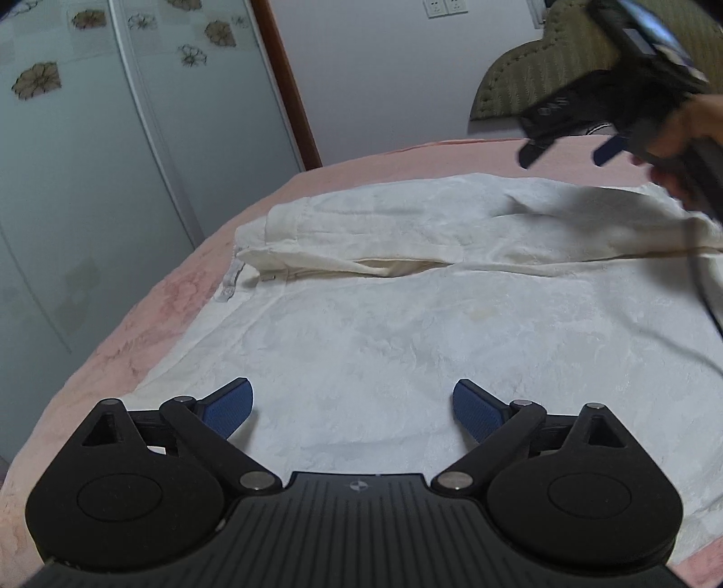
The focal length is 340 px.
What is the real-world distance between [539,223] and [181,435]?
26.8 cm

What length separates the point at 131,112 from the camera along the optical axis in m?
0.653

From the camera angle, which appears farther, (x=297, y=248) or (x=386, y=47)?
(x=386, y=47)

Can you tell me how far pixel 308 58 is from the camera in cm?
128.2

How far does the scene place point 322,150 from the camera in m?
1.560

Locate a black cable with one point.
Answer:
(700, 289)

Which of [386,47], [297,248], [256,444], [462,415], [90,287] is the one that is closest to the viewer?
[462,415]

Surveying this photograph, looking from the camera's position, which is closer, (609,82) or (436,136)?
(609,82)

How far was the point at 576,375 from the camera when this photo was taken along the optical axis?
146mm

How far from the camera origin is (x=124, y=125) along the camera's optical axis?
0.641 meters

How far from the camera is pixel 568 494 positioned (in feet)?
0.166

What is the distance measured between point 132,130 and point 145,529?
1.008 metres

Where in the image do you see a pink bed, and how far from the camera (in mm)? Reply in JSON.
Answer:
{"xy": [135, 325], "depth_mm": 303}

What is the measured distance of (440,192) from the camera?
27.8 cm

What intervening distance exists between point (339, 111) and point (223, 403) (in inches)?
63.68

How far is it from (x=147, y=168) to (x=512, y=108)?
135.4 centimetres

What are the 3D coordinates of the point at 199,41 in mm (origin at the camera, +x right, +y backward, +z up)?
(-606, -848, 978)

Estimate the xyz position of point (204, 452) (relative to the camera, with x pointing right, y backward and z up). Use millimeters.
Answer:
(-38, -70, -35)

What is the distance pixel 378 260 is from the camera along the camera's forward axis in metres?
0.261
